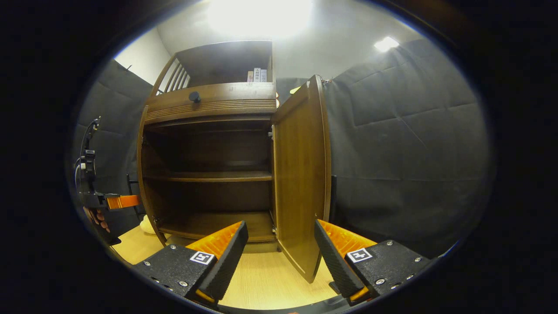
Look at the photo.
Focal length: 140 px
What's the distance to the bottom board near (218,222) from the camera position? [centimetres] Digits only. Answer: 56.3
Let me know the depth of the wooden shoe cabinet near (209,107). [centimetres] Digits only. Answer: 37.7
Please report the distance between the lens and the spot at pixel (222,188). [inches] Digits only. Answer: 28.6
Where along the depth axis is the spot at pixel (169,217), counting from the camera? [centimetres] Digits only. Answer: 46.5
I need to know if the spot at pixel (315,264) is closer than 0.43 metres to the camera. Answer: yes
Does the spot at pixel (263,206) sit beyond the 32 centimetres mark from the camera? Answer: yes
